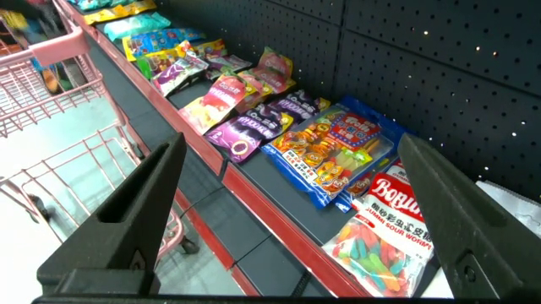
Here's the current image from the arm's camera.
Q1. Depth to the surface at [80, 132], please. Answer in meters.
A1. approximately 1.437 m

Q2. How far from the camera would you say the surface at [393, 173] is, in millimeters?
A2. approximately 477 mm

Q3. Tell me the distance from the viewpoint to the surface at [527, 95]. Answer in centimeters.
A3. approximately 37.1 cm

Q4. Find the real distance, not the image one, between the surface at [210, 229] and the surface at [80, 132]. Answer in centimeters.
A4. approximately 102.1 cm

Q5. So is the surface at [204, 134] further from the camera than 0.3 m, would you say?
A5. yes

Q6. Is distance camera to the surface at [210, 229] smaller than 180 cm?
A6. yes

